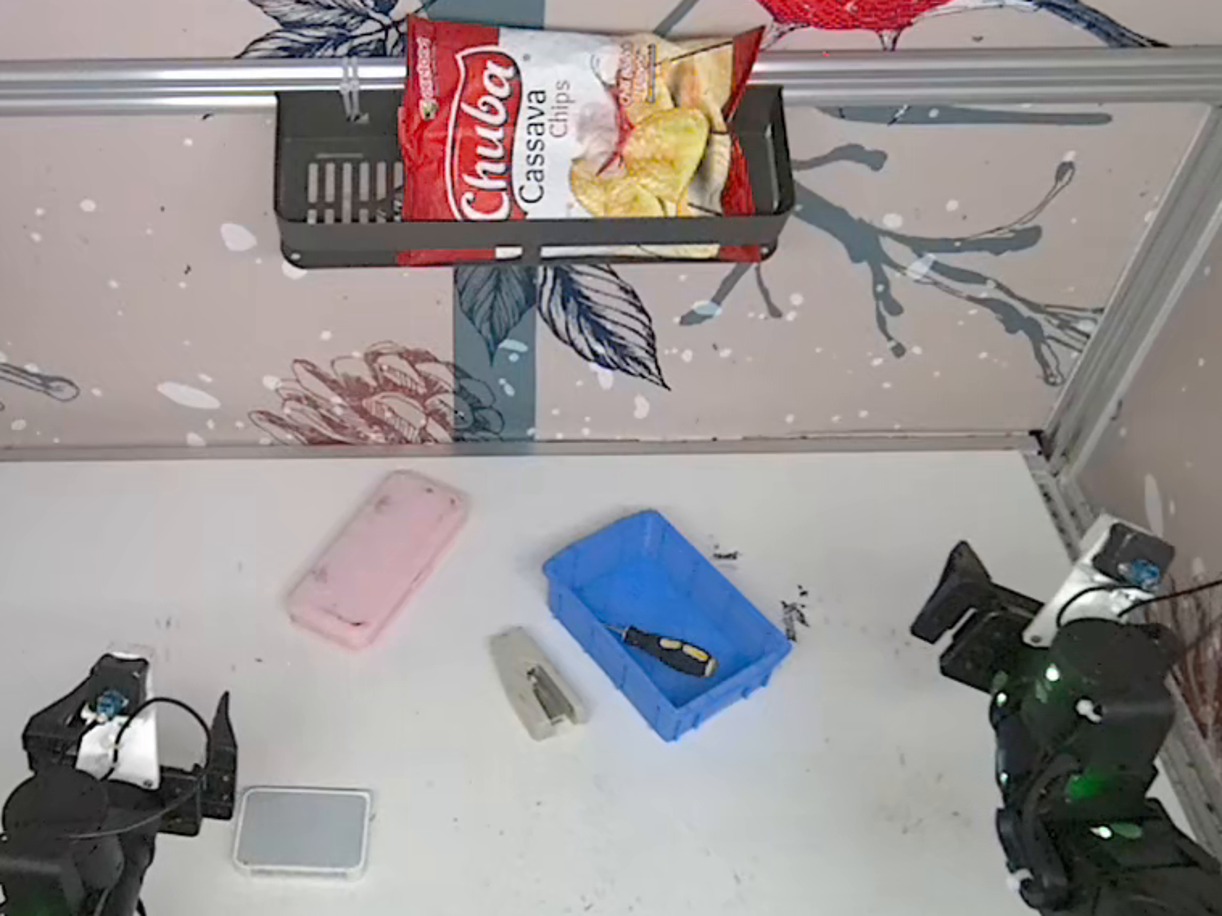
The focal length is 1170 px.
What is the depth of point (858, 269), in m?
1.125
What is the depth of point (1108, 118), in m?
0.999
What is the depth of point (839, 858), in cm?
94.9
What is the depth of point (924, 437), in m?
1.280
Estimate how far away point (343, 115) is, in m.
0.928
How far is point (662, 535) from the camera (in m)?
1.102
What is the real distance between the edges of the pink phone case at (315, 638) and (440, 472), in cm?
22.4
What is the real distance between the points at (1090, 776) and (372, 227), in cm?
64.0
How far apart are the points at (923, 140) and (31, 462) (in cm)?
93.1
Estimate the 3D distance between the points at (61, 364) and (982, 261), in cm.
90.9
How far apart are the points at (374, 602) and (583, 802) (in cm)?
26.2
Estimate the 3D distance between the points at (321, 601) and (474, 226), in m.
0.378
